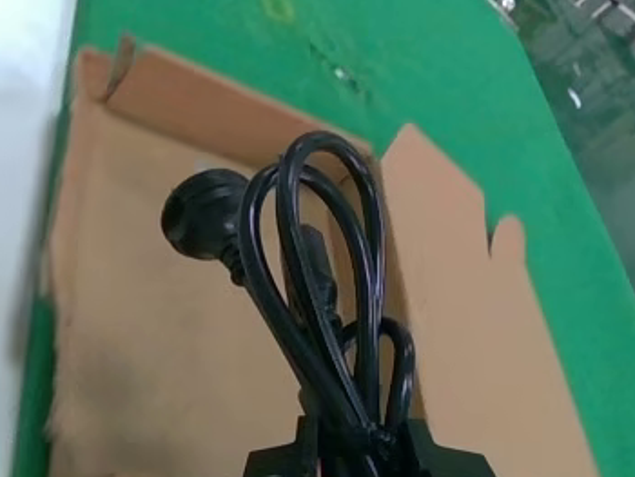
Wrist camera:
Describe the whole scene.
A black gripper holds a looped black power cord over an open brown cardboard box. The box rests on a green surface, with a pale, whitish area along the left edge and a dull grey area in the upper right corner.
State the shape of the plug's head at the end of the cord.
The plug's head is rounded.
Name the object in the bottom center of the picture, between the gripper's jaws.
It is a bundled black power cord.
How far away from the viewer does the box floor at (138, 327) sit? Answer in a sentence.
The depth of the box floor at (138, 327) is 36.2 cm.
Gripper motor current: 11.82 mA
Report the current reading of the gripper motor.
The gripper motor current is 11.82 mA.
